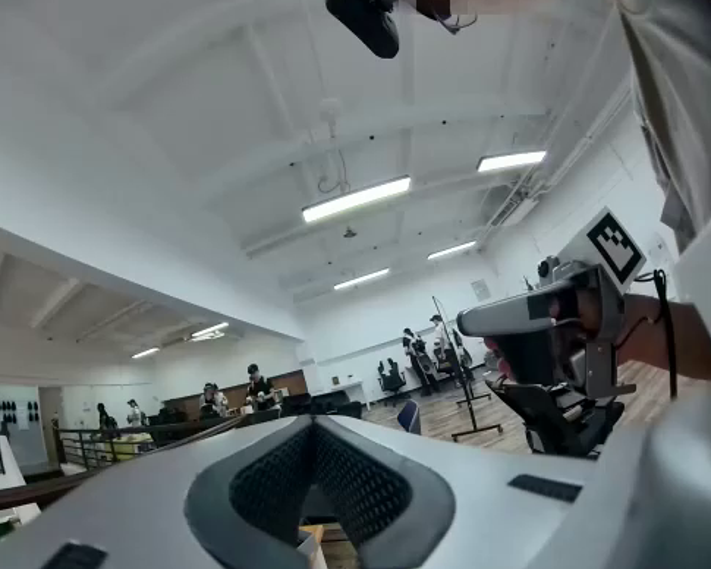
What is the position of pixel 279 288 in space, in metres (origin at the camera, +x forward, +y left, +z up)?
(4.494, 1.608, -0.062)

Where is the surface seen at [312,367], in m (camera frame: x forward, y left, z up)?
(5.089, 1.006, -2.034)

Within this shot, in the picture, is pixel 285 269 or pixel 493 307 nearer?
pixel 493 307

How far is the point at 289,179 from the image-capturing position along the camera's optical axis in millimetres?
2644

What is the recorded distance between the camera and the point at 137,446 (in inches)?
70.43

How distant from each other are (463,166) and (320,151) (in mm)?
2529

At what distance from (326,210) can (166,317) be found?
175.04 inches

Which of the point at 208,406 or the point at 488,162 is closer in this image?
the point at 488,162

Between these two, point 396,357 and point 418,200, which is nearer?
point 418,200

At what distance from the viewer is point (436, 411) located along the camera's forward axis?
331.7cm

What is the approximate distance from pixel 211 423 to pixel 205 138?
10.741 feet

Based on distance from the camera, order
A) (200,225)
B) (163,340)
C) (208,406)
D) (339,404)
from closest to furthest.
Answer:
1. (339,404)
2. (200,225)
3. (208,406)
4. (163,340)

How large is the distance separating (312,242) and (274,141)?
77.02 inches

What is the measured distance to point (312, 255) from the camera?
4.301 m

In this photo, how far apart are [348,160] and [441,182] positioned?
5.709 ft

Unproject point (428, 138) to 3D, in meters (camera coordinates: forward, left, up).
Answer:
(2.831, -1.063, 2.017)

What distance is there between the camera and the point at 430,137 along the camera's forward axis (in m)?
2.817

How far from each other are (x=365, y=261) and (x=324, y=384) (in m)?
3.136

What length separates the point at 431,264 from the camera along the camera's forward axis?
5910 mm

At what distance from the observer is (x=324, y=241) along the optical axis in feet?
13.109

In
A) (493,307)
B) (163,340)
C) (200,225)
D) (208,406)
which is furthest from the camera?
(163,340)

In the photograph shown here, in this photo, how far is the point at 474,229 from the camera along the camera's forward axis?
5.300m

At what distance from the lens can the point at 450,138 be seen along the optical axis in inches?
115.03
